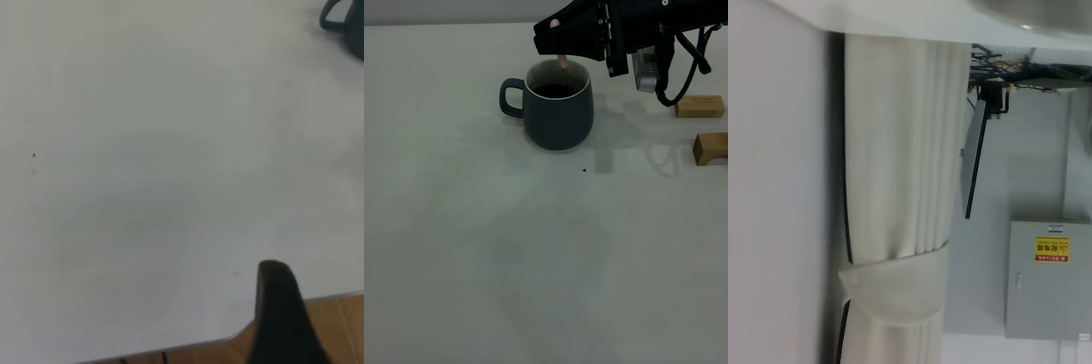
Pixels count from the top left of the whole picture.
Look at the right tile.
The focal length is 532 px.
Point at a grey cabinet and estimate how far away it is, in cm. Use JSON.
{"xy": [1052, 275], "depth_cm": 355.7}
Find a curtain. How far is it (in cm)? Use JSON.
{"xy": [894, 220], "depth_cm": 82.3}
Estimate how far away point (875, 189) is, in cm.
81.0
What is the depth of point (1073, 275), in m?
3.536
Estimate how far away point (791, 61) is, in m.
0.639
